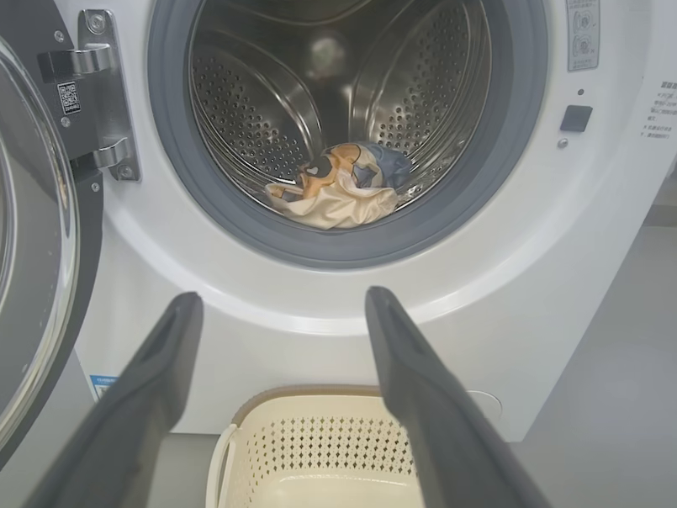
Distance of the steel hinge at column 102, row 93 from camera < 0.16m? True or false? false
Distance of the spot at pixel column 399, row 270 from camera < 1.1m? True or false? true
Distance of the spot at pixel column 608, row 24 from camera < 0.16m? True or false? false
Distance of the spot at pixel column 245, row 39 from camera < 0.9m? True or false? true
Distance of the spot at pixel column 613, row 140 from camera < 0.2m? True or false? false
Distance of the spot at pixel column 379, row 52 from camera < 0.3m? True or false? false
